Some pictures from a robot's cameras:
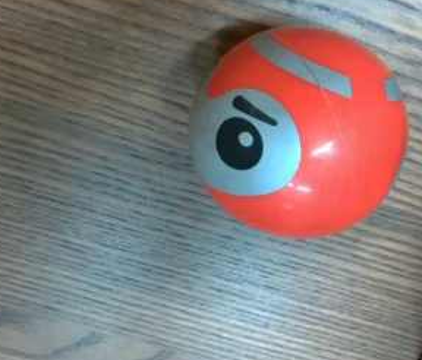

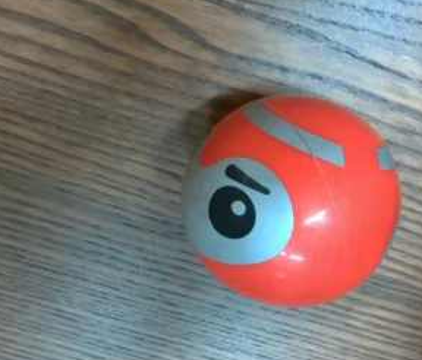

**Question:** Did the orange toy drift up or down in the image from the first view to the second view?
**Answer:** down

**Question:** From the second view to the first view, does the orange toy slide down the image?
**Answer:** no

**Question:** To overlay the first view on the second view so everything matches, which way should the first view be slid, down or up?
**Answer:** down

